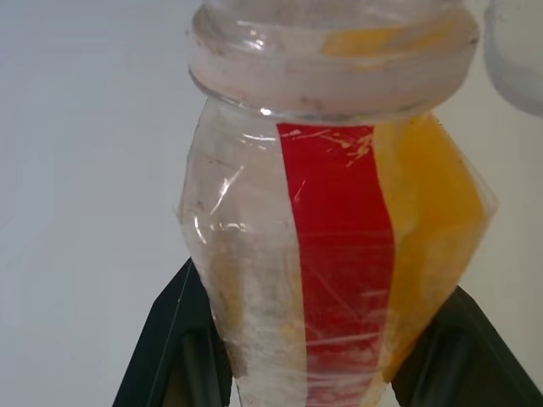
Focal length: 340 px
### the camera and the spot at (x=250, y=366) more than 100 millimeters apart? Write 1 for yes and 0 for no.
0

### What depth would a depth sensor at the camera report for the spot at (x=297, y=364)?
Approx. 66 millimeters

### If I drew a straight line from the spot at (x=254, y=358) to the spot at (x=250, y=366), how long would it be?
Approx. 3 millimeters

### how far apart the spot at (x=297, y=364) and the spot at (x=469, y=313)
Approx. 36 millimeters

